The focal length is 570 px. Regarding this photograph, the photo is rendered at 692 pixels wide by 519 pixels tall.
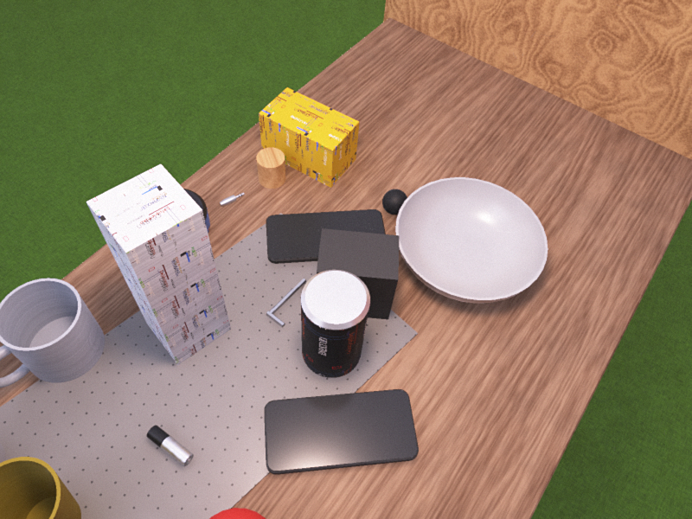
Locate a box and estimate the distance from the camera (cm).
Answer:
(164, 259), 48.1 cm

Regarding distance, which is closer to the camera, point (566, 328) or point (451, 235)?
point (566, 328)

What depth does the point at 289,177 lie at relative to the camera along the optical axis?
2.574 ft

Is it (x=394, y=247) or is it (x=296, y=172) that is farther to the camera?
(x=296, y=172)

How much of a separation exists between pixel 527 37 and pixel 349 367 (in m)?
0.60

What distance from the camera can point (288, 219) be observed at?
0.73 metres

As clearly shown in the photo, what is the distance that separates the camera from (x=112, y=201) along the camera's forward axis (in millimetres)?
469

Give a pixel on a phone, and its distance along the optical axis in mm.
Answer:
(305, 231), 721 mm

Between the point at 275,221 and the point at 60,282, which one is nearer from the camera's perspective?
the point at 60,282

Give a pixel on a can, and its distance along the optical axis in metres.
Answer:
(333, 322), 0.522 metres

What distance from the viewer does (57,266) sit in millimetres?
1552

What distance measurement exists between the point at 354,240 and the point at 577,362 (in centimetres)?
29.2

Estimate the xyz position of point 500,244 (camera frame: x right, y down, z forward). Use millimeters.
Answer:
(199, -19, 732)

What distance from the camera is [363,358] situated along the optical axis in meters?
0.64

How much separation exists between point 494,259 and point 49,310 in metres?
0.52

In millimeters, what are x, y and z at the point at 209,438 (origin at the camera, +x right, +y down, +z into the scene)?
(-138, 181, 577)

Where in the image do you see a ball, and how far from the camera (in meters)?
[394,201], 0.731 meters

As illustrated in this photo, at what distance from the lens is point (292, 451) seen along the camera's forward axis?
0.57 m

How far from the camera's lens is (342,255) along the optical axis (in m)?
0.61

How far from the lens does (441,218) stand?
2.449ft

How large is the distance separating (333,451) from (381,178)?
38.3cm
